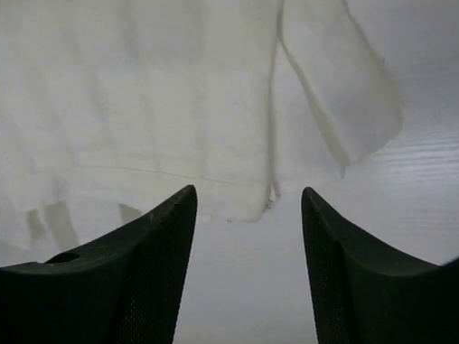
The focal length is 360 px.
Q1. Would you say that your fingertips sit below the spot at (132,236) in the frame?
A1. No.

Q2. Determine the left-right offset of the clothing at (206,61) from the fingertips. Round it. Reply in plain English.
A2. The sideways correction needed to align the end effector with the clothing at (206,61) is 3 centimetres to the left.

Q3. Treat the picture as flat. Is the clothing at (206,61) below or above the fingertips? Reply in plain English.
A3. The clothing at (206,61) appears above the fingertips in the picture.

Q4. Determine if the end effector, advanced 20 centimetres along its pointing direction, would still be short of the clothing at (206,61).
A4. No.

